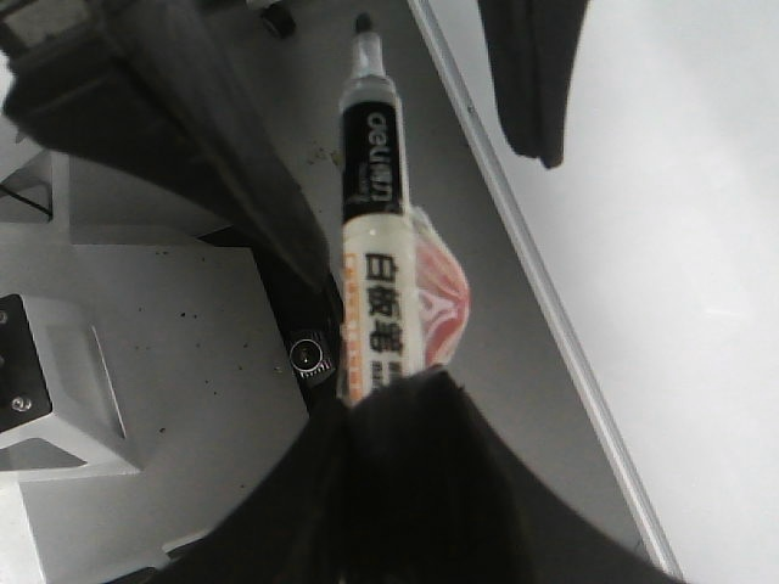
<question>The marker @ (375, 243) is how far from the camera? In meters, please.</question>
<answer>0.127</answer>
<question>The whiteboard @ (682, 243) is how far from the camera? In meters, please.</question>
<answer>0.326</answer>
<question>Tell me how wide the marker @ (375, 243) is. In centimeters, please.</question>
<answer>1.6</answer>
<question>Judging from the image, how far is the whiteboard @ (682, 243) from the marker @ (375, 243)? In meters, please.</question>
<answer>0.256</answer>
